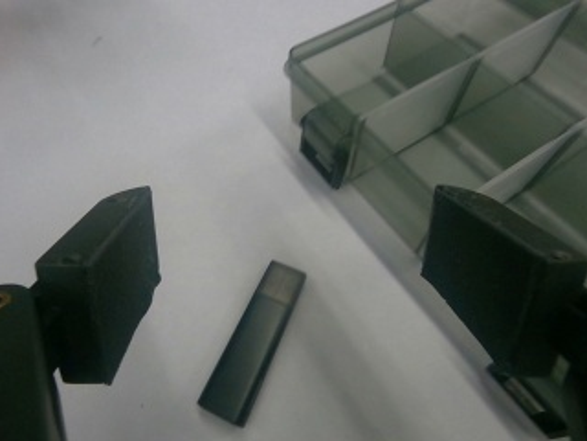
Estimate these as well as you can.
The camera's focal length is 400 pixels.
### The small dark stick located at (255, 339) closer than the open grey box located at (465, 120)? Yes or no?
yes

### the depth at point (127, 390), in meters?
approximately 0.143 m

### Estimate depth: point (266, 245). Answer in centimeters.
approximately 17.4 cm

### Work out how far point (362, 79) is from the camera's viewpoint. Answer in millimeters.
approximately 218 mm

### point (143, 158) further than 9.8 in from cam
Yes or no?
no

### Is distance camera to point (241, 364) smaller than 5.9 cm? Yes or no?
no

